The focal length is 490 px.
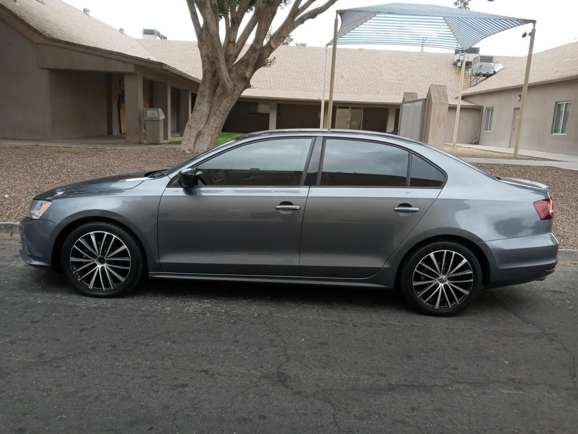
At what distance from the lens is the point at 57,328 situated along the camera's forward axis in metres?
3.84

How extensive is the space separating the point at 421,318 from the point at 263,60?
37.1ft

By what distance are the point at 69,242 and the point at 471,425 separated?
359 centimetres

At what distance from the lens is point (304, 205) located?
4301 millimetres

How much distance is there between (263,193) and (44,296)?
2.26m

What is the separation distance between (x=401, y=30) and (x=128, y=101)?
34.0 feet

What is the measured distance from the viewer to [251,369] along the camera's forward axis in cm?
334

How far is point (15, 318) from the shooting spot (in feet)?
13.2

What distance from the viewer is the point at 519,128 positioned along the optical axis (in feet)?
57.3

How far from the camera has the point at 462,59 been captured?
107 ft

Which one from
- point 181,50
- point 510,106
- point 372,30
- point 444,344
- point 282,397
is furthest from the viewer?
point 181,50

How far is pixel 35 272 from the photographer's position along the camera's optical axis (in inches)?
206

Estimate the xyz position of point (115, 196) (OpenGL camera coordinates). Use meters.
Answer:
(-1.58, 0.19, -4.46)

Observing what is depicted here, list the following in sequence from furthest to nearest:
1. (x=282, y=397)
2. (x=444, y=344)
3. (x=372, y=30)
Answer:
1. (x=372, y=30)
2. (x=444, y=344)
3. (x=282, y=397)

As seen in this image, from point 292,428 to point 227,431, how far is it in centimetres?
36

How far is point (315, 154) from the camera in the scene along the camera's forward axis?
4488 mm

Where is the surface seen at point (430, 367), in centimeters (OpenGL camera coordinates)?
(100, -106, -346)

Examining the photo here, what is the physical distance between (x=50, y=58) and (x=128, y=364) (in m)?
16.7

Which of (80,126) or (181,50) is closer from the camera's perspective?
(80,126)

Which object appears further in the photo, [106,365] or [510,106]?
[510,106]

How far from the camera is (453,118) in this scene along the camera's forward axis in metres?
32.2

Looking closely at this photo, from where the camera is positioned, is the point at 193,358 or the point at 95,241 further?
the point at 95,241

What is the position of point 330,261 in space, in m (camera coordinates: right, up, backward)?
(0.37, -0.39, -4.35)
